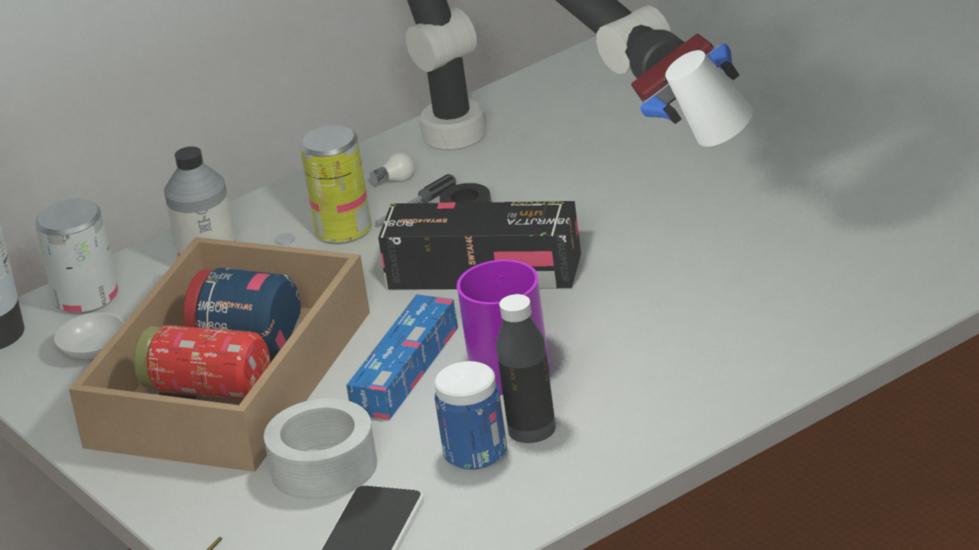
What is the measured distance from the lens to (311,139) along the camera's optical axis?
3.46 metres

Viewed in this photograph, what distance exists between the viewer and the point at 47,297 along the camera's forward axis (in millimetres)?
3475

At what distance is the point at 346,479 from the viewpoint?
10.102 ft

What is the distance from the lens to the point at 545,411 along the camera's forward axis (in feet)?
10.21

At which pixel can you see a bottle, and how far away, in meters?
(524, 373), 3.078 meters

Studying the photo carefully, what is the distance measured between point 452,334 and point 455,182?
312 mm

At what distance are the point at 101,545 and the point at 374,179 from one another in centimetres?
80.4

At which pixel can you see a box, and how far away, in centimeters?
[403,355], 321.8 centimeters

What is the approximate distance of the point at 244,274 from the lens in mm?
3290

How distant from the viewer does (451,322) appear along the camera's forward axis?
330.2 centimetres

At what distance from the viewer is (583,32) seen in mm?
4271

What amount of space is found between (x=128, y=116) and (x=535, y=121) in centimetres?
54.1

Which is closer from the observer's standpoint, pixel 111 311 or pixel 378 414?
pixel 378 414

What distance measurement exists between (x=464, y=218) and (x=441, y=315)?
14.6cm

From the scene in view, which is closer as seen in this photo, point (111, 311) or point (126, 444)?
point (126, 444)

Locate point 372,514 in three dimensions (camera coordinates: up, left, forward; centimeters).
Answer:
(-23.6, 11.5, 303.8)

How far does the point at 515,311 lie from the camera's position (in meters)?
3.05

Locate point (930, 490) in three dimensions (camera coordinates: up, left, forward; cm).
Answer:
(-28.2, -57.7, 403.8)
